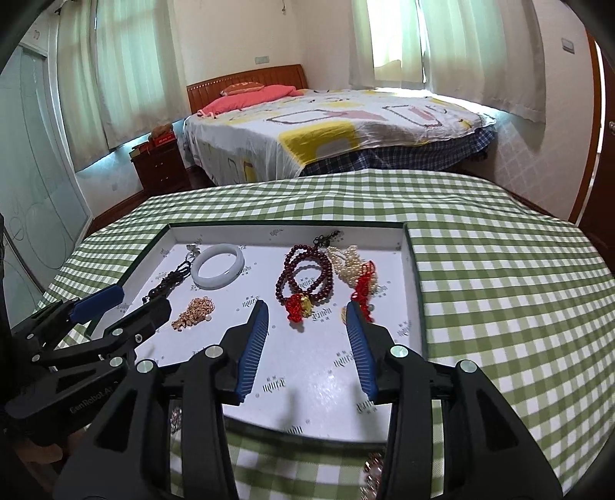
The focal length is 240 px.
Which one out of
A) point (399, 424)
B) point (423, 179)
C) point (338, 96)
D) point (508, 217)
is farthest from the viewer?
point (338, 96)

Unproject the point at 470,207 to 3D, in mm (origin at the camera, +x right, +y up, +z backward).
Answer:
(252, 63, -302)

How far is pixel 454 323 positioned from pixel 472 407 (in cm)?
16.1

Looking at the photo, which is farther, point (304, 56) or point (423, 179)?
point (304, 56)

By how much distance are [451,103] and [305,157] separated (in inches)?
49.26

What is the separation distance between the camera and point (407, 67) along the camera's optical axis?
1.215 metres

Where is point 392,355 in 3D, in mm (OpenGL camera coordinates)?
(30, -38, -73)

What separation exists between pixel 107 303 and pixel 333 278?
0.219 m

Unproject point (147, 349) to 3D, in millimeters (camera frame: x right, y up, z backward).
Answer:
(-168, -107, -190)

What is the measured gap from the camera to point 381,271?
23.8 centimetres

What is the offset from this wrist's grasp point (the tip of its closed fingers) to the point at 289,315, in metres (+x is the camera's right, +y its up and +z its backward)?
(-0.017, -0.022, -0.072)

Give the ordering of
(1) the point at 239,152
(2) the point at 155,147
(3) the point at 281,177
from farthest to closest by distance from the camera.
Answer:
(2) the point at 155,147 > (1) the point at 239,152 > (3) the point at 281,177

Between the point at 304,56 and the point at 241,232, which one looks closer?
the point at 241,232

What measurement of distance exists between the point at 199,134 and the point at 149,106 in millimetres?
1055

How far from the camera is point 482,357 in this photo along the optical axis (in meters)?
0.146

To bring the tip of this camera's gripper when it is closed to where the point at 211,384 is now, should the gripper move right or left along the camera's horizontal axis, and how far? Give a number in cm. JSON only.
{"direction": "left", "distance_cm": 3.1}

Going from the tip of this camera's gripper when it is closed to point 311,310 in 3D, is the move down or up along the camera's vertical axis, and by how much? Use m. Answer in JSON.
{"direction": "down", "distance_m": 0.020}

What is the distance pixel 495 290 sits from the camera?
193mm

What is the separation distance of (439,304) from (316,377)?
0.435 feet

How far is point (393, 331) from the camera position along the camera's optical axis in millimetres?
184

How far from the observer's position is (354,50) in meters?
1.494

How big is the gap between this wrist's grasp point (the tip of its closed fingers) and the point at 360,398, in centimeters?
8.4

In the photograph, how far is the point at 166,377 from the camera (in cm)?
6.3

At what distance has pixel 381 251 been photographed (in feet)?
0.854

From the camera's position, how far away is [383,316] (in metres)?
0.197

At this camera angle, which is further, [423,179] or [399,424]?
[423,179]

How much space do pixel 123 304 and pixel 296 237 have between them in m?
0.242
